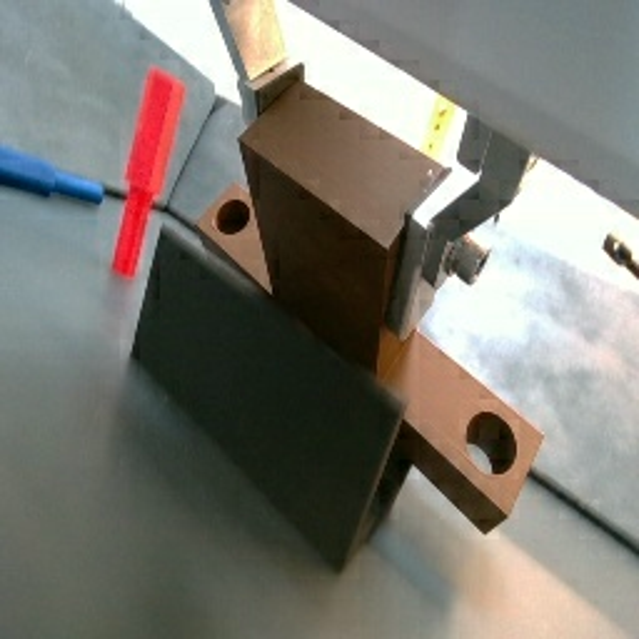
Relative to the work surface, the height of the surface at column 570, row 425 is four centimetres.
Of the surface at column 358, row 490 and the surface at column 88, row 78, the surface at column 88, row 78 is higher.
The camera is eight centimetres above the work surface.
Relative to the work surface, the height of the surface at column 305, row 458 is two centimetres.
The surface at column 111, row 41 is twelve centimetres above the work surface.
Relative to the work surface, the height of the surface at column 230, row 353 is three centimetres.
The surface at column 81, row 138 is four centimetres above the work surface.
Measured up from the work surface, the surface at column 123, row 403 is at zero centimetres.
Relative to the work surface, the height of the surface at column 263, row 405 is two centimetres.
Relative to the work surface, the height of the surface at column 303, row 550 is zero centimetres.
